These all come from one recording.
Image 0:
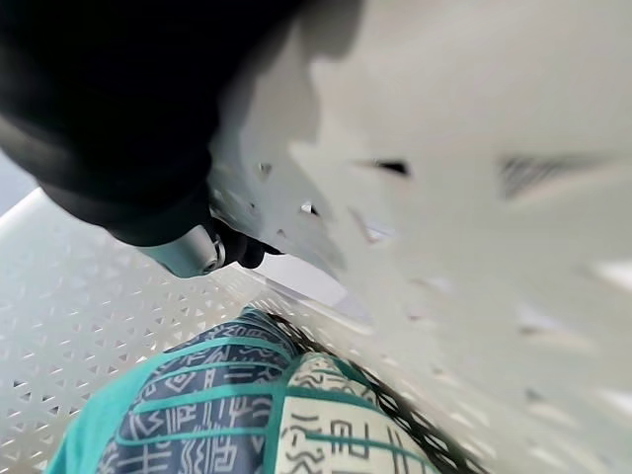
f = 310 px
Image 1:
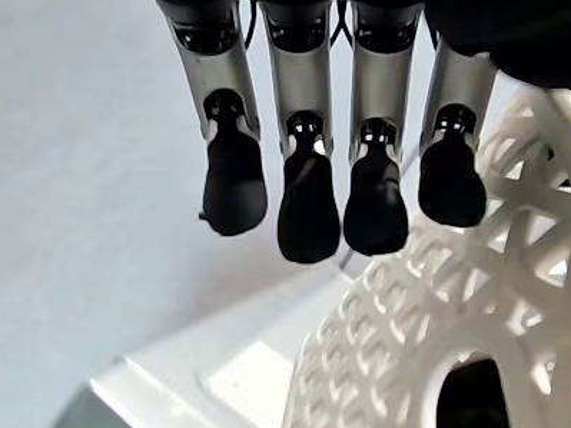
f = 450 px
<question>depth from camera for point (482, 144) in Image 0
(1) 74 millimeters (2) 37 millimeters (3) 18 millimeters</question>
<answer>(2) 37 millimeters</answer>
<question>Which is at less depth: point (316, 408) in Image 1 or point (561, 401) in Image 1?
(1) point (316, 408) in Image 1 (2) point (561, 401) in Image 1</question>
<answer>(2) point (561, 401) in Image 1</answer>
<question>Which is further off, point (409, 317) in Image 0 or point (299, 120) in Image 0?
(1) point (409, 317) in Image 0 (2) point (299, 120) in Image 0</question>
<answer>(1) point (409, 317) in Image 0</answer>
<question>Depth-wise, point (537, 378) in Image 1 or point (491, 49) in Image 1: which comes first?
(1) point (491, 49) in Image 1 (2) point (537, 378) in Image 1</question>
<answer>(1) point (491, 49) in Image 1</answer>
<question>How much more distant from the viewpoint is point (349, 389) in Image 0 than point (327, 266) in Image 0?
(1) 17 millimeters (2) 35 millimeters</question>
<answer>(2) 35 millimeters</answer>
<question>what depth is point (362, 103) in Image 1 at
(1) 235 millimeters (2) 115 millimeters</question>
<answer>(2) 115 millimeters</answer>
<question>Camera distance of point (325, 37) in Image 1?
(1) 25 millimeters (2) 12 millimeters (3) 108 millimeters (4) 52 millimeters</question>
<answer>(3) 108 millimeters</answer>
